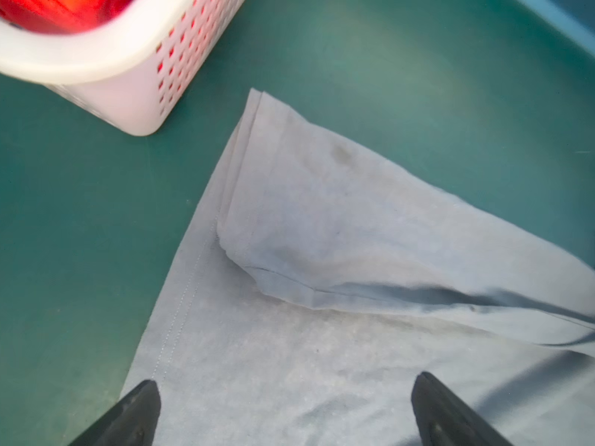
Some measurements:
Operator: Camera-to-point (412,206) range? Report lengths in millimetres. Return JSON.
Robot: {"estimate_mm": 220}
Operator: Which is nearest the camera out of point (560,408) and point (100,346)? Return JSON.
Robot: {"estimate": "point (100,346)"}
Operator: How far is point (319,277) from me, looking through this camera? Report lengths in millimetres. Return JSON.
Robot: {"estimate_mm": 188}
